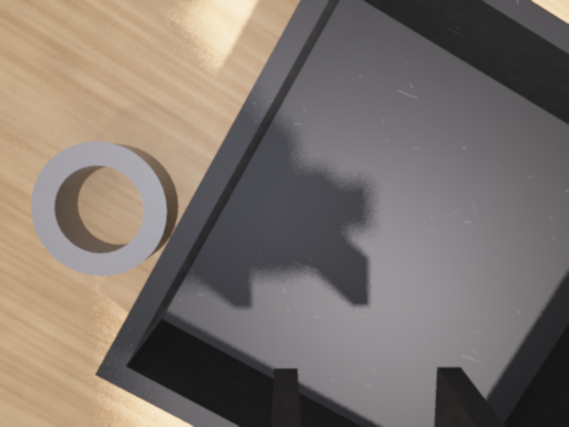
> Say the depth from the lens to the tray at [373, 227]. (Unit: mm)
181
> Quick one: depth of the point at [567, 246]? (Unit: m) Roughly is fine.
0.18
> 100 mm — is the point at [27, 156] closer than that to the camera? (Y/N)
N.
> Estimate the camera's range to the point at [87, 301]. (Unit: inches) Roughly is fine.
7
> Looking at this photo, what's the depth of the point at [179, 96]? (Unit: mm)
177
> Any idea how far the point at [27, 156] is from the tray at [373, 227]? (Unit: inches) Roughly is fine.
6
